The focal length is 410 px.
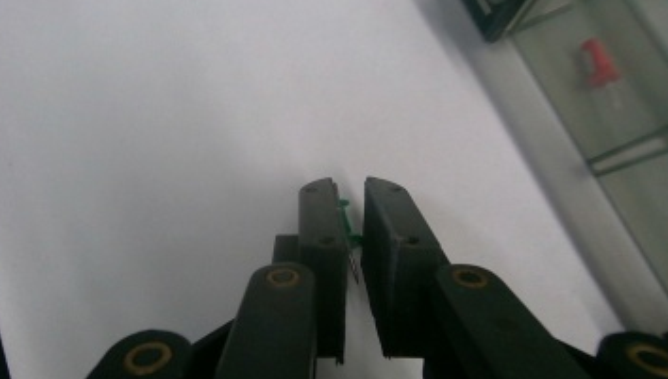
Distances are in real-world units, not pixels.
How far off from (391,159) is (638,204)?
69 millimetres

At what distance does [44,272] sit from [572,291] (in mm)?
151

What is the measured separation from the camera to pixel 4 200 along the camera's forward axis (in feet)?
0.39

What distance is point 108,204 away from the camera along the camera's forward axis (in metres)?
0.12

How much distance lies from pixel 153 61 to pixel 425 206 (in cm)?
9.6

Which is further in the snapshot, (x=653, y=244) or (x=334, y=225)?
(x=653, y=244)

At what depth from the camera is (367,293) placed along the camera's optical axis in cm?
9.7

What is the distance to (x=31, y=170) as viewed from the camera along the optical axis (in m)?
0.12

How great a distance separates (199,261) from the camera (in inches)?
4.58

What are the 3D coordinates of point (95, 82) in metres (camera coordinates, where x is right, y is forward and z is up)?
(-0.076, 0.127, 0.034)

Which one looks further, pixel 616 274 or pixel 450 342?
pixel 616 274

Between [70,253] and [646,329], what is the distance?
6.41 inches

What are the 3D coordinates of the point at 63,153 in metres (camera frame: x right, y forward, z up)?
(-0.084, 0.122, 0.011)

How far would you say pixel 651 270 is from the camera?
4.58 inches

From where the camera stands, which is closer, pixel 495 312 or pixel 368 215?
pixel 495 312

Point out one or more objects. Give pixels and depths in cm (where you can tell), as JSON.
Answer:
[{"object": "red pin", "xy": [599, 61], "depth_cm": 12.5}, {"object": "small green pin", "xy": [344, 223]}]

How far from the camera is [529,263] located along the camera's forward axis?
4.62 inches

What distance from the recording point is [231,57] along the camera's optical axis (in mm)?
129
